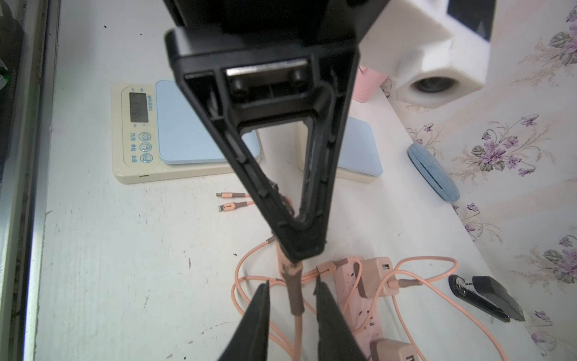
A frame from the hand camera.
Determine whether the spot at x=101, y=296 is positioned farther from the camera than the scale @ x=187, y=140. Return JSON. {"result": false}
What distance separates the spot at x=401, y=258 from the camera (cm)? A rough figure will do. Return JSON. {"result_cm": 36}
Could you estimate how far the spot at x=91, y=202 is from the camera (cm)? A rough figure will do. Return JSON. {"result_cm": 22}
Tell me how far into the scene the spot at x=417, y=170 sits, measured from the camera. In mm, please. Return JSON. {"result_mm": 509}
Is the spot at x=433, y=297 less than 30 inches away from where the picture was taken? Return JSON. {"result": true}
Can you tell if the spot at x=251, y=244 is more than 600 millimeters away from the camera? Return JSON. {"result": false}
